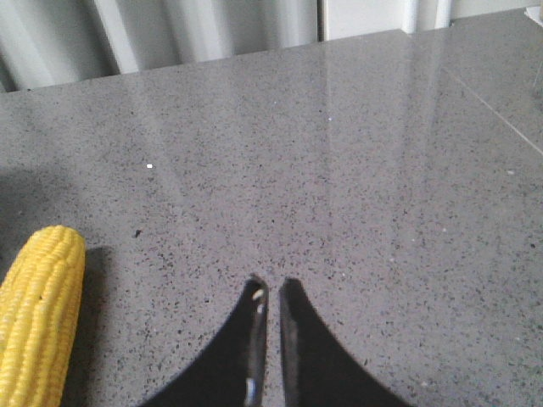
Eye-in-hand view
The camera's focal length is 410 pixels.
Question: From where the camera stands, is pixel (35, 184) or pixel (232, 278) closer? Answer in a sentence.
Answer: In the comparison between pixel (35, 184) and pixel (232, 278), the closer to the camera is pixel (232, 278).

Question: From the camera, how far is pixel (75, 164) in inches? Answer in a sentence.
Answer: The depth of pixel (75, 164) is 16.9 inches.

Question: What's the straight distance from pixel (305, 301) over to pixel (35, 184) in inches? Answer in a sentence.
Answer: The distance separating pixel (305, 301) and pixel (35, 184) is roughly 15.6 inches.

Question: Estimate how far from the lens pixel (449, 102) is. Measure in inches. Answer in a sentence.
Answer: Pixel (449, 102) sits 17.7 inches from the camera.

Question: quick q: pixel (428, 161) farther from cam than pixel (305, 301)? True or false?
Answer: True

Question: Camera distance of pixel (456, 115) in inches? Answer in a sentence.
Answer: The camera's distance to pixel (456, 115) comes out to 16.8 inches.

